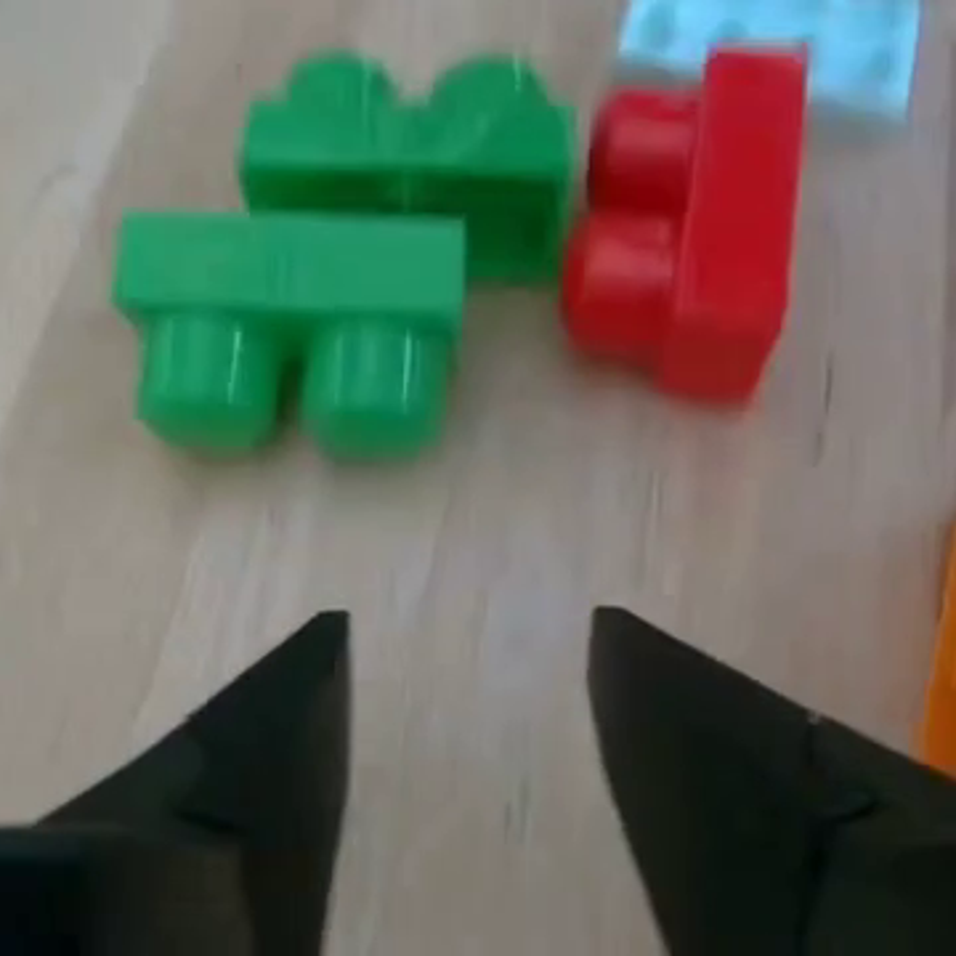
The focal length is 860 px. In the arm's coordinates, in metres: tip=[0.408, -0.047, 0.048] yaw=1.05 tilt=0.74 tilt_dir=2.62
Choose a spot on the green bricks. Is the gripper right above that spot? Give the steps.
Green bricks: pixel (335, 253)
Where the gripper would land: (441, 697)
Gap right in the image ~ -0.019 m
Gap up in the image ~ 0.072 m
Image right, in the arm's axes = (cos(yaw), sin(yaw)) = (cos(1.05), sin(1.05)) = (0.498, 0.867)
Image up, in the arm's axes = (-sin(yaw), cos(yaw)) = (-0.867, 0.498)
Move = gap right * image right + gap up * image up = -0.019 * (0.498, 0.867) + 0.072 * (-0.867, 0.498) = (-0.072, 0.019) m
Target = tip + move = (0.408, -0.047) + (-0.072, 0.019) = (0.336, -0.028) m
Length of the move = sqrt((-0.072)**2 + 0.019**2) = 0.074 m
Lined up (within 0.02 m)? 0.074 >= 0.02, so no
